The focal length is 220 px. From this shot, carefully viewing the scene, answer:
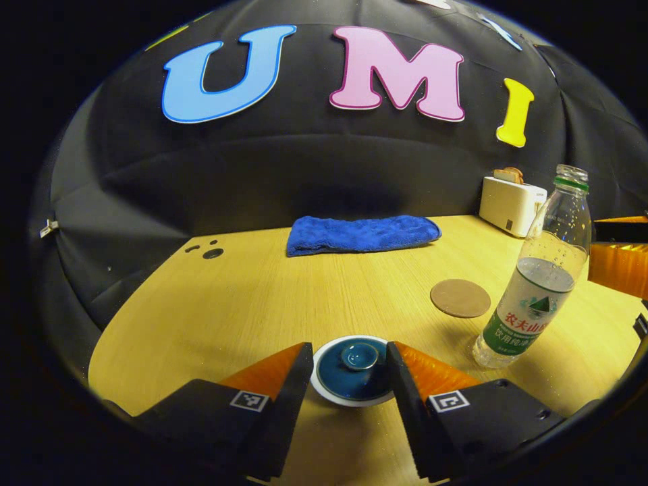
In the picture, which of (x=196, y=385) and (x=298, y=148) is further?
(x=298, y=148)

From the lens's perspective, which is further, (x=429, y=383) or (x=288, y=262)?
(x=288, y=262)

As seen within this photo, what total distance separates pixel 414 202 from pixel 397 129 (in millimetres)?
227

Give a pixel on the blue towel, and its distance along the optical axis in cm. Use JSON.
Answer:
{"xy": [362, 233], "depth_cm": 47.6}

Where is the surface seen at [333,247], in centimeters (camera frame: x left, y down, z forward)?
(-1.9, 1.0, 42.4)

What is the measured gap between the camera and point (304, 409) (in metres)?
0.138

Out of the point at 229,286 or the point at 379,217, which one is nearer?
the point at 229,286

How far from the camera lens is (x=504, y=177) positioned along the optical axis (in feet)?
1.409

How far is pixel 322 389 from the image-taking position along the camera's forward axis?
0.121m

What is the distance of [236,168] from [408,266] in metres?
0.440

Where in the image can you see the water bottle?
(538, 284)

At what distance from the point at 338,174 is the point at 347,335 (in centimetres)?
39.4

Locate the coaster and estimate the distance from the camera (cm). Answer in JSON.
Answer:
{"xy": [460, 298], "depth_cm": 25.5}

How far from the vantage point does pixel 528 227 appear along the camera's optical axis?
0.372m

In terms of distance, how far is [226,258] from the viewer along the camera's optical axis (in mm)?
447

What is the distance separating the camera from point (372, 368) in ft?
0.420

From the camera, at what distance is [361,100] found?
367 millimetres

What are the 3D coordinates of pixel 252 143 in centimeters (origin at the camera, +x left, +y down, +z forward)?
(16.3, -24.8, 41.3)

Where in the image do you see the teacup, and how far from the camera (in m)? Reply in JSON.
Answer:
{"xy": [352, 371], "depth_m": 0.128}

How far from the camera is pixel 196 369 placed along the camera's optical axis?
177mm

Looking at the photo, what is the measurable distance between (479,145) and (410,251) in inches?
16.23
